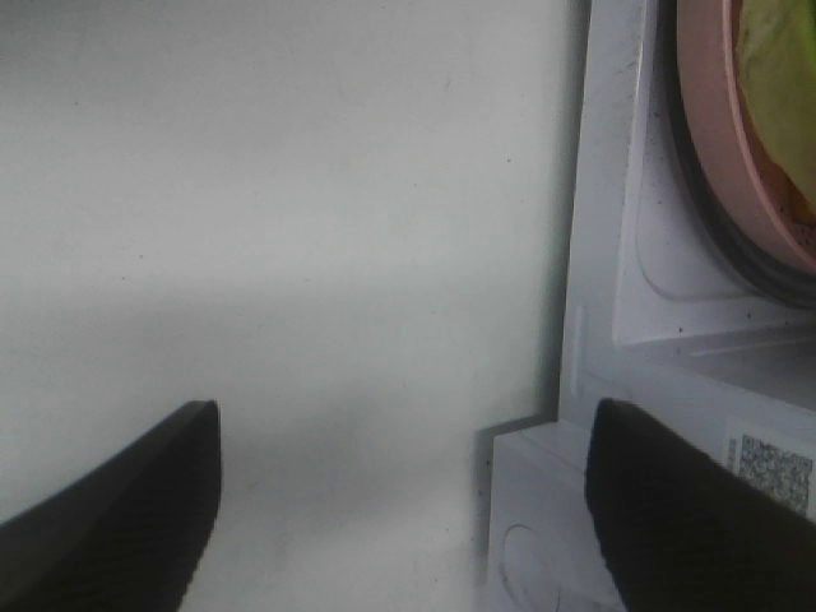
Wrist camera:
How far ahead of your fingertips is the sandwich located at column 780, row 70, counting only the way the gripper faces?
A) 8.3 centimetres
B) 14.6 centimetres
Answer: B
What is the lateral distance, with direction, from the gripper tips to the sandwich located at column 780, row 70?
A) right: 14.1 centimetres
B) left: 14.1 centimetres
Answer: A
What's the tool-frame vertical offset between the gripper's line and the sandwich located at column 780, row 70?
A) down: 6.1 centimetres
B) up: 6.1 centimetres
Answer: B
